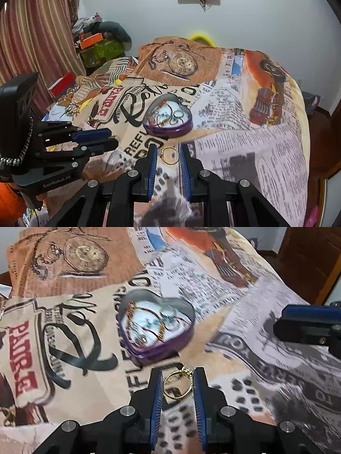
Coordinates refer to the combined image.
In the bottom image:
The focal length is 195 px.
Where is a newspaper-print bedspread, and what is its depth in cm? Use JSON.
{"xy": [289, 374], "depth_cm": 19.5}
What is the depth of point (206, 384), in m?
0.10
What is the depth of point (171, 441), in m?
0.16
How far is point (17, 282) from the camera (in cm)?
32.7
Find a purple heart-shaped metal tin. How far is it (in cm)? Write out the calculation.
Position in the image: (158, 324)
Edge pixels: (116, 318), (189, 342)
Size in pixels = sqrt((189 - 116)^2 + (342 - 318)^2) = 77 px
Actual size ≈ 9.6 cm
Depth = focal length * actual size / size in pixels = 195 * 9.6 / 77 = 24.3 cm
